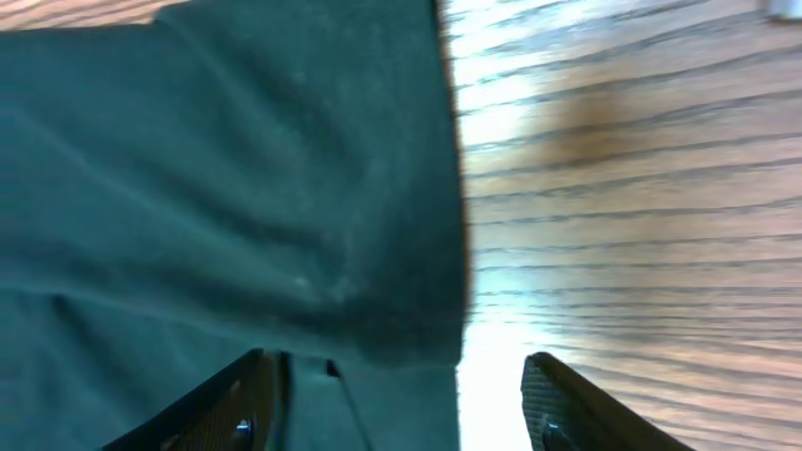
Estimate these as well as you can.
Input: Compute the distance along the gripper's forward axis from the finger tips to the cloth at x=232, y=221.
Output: 9.1 centimetres from the fingertips.
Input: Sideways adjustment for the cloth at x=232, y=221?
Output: That's 7.4 centimetres left.
